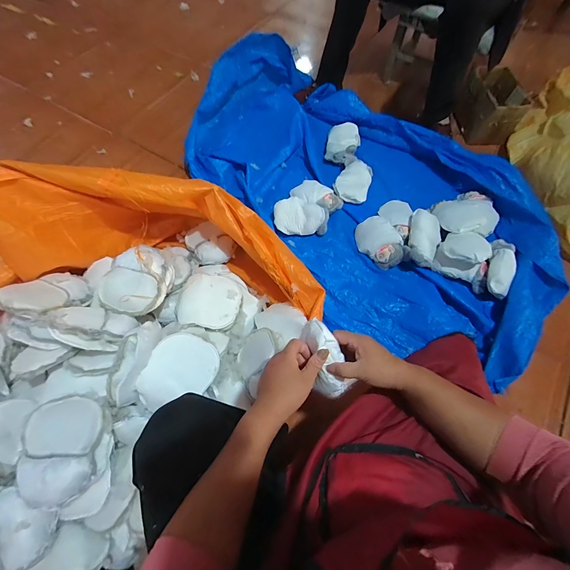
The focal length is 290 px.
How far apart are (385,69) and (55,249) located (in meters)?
1.418

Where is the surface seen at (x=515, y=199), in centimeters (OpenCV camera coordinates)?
(74.8, -27.7, 92.8)

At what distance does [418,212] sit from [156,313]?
84.3cm

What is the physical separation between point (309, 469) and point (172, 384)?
34.9cm

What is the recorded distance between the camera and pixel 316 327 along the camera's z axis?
1.481ft

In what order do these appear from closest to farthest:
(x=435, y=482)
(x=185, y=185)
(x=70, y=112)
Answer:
(x=435, y=482)
(x=185, y=185)
(x=70, y=112)

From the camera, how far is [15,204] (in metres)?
0.621

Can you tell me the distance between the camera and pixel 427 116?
1118mm

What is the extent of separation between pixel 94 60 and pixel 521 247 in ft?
6.411

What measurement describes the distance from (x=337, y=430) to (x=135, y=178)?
2.316ft

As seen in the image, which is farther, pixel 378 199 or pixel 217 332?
pixel 378 199

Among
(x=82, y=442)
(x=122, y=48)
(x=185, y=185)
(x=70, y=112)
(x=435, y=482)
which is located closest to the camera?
(x=435, y=482)

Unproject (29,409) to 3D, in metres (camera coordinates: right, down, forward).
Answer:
(-0.545, 0.266, 0.611)

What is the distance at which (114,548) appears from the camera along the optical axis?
55.5 cm

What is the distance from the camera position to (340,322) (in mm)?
841

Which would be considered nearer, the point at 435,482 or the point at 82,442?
the point at 435,482

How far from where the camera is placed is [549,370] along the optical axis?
30.50 inches

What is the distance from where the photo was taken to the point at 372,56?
1.225 metres

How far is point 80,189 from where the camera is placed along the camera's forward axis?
0.684 m

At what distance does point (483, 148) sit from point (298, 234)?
31.86 inches

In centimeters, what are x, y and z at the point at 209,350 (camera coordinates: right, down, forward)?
(-17.4, 15.1, 66.0)

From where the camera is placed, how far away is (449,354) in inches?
19.46
